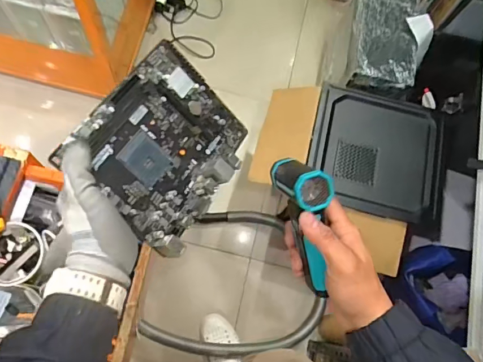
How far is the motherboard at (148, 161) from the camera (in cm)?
52.3
